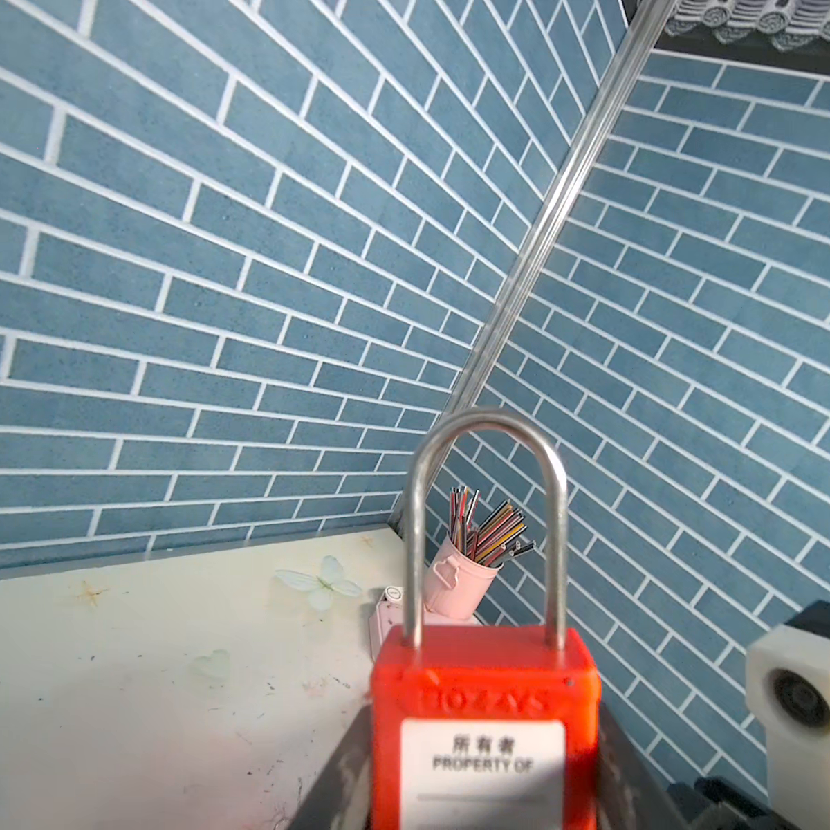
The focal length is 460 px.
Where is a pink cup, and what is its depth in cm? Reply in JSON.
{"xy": [456, 580], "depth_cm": 65.2}
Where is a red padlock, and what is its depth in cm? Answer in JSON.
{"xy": [489, 696], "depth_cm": 7.7}
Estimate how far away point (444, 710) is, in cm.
7.7
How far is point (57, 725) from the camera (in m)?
0.355
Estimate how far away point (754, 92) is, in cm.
62.2
